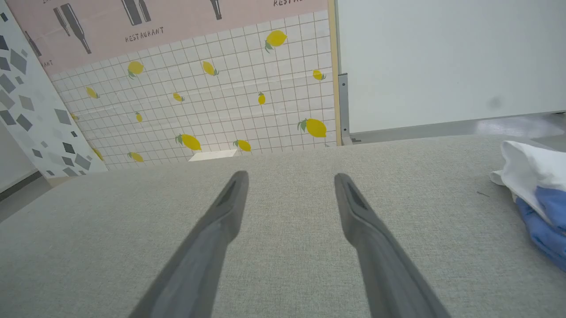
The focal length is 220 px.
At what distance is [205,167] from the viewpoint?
0.439 m

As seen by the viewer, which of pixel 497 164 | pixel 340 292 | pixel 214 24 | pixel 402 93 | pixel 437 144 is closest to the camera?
pixel 340 292

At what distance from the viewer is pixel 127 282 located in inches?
8.96

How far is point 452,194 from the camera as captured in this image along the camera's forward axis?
0.260m

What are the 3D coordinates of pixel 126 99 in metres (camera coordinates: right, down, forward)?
(-0.710, -0.265, 0.970)

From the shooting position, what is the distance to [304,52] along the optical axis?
789 millimetres

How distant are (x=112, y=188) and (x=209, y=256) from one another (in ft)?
1.618

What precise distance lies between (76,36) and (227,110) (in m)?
0.676

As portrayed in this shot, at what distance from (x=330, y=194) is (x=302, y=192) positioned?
3.8 cm

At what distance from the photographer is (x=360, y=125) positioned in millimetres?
1084

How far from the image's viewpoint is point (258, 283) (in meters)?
0.203

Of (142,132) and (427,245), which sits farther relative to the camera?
(142,132)

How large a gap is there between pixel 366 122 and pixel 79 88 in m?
1.354

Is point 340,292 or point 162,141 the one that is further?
point 162,141

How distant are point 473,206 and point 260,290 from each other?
0.245 meters

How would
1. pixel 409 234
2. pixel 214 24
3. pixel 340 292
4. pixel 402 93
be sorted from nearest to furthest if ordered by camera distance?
pixel 340 292
pixel 409 234
pixel 214 24
pixel 402 93

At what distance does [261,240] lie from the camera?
0.246m

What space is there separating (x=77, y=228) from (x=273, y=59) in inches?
29.01

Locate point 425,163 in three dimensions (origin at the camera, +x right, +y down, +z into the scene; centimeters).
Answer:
(21.2, 0.8, 32.7)

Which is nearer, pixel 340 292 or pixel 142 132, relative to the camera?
pixel 340 292

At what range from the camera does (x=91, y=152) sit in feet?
3.832

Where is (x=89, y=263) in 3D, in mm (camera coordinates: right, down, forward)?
(-241, 130, 260)

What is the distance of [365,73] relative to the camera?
3.165ft
